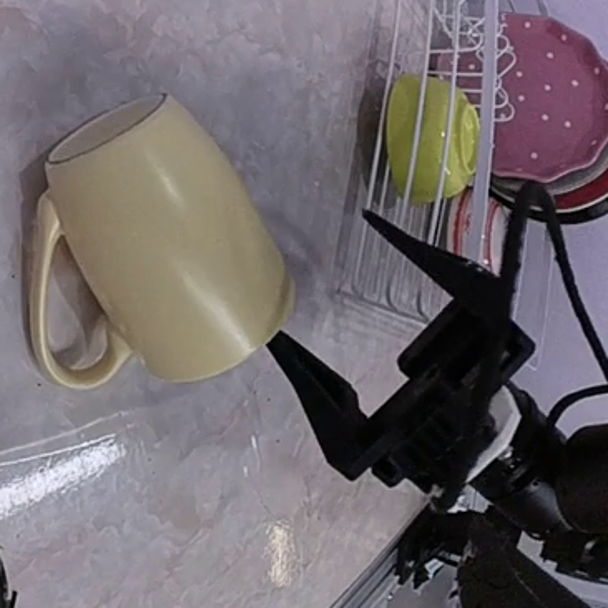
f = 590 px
If a hand at the photo's centre reaches for the cream mug, does it go right or left?
=> left
If the cream mug were nudged toward the picture's centre line, which way would it travel, left or right?
=> right
